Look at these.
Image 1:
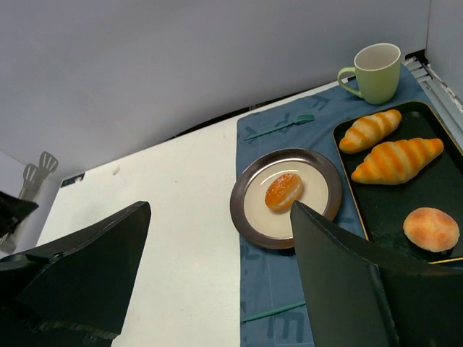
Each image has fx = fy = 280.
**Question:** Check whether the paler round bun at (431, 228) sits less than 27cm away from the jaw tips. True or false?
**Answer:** False.

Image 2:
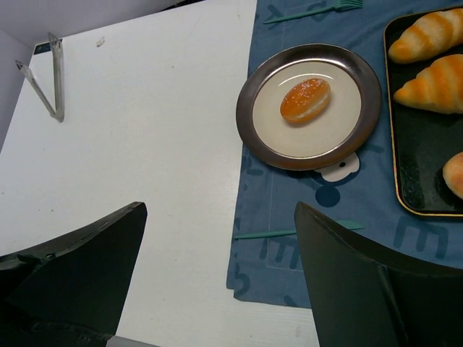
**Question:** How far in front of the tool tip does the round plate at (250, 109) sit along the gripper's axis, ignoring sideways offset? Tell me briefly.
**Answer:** Around 32cm forward.

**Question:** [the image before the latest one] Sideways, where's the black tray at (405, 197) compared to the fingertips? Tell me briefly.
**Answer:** 30cm right, more or less.

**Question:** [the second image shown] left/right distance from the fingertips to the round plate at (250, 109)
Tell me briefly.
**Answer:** 4cm right or so.

